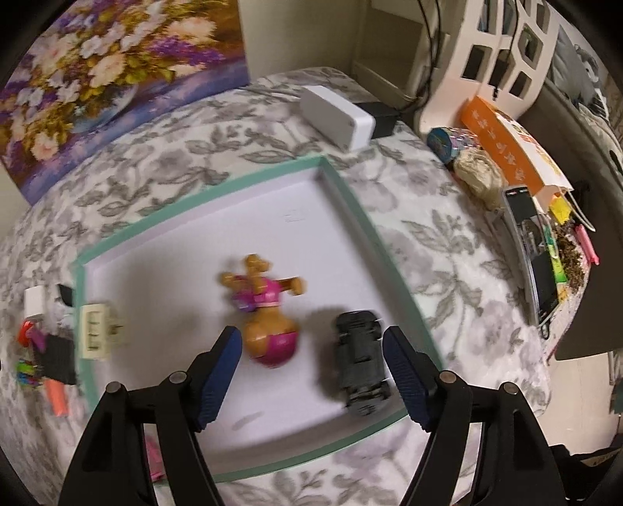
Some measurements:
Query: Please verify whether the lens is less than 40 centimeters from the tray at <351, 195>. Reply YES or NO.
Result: YES
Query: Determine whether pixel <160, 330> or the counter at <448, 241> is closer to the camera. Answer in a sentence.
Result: In the comparison between pixel <160, 330> and the counter at <448, 241>, the closer to the camera is pixel <160, 330>.
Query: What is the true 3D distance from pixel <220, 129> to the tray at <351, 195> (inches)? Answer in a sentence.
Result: The distance of pixel <220, 129> from the tray at <351, 195> is about 8.5 inches.
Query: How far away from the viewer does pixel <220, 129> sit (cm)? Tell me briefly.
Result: The depth of pixel <220, 129> is 27.2 centimeters.
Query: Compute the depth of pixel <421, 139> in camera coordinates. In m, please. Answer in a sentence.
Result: From the viewpoint of this photo, pixel <421, 139> is 0.286 meters away.
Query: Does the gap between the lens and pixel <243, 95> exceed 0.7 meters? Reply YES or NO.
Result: NO
